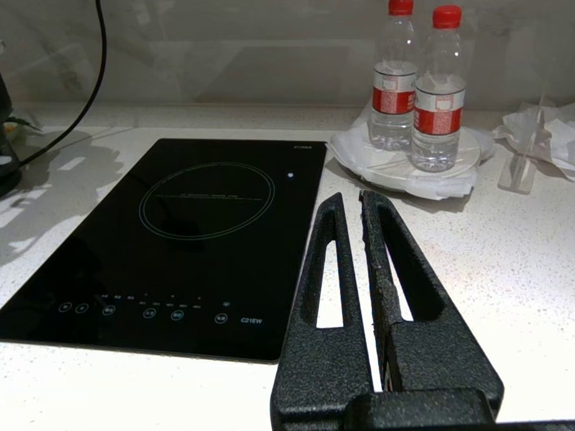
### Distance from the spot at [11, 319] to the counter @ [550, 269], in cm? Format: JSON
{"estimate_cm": 56.6}

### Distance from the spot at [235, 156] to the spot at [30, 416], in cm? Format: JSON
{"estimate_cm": 42.5}

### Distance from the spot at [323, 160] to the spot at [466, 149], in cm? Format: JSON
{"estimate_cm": 21.4}

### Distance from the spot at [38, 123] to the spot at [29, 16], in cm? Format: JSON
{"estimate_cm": 19.1}

